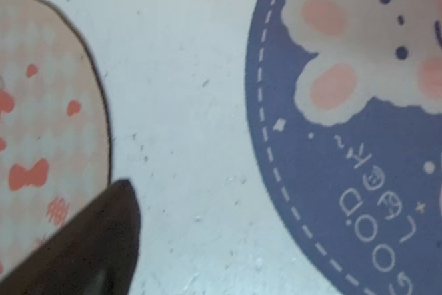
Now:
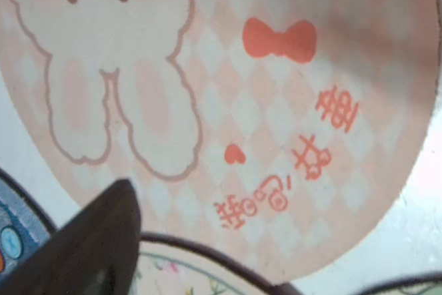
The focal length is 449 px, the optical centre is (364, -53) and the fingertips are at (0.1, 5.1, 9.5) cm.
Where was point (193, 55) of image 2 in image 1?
out of view
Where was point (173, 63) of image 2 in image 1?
out of view
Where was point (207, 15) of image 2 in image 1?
out of view
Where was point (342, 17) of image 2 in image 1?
[61, 151]
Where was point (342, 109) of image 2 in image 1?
[60, 211]
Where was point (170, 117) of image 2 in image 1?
out of view
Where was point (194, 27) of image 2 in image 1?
out of view
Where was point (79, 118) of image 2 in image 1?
out of view
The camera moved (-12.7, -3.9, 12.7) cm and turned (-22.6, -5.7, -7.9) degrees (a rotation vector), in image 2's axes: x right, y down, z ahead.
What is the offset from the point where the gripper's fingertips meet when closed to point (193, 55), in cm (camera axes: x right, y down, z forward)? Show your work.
In image 1: out of view, so can't triangulate
Estimated depth ≈ 15.2 cm
Right of the camera ≈ -5.8 cm
Down from the camera ≈ 3.4 cm
From the fingertips = (right, down, depth) - fingertips = (-5.8, 3.4, 15.2) - (0.1, 5.1, 9.5) = (-5.9, -1.7, 5.7) cm
If I closed now, would that point be between the fingertips? no
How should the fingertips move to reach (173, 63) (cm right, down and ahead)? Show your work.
In image 1: out of view, so can't triangulate
Estimated depth ≈ 15.5 cm
Right of the camera ≈ -6.6 cm
Down from the camera ≈ 3.7 cm
From the fingertips = (right, down, depth) - fingertips = (-6.6, 3.7, 15.5) - (0.1, 5.1, 9.5) = (-6.7, -1.4, 6.0) cm
If I closed now, would that point be between the fingertips? no
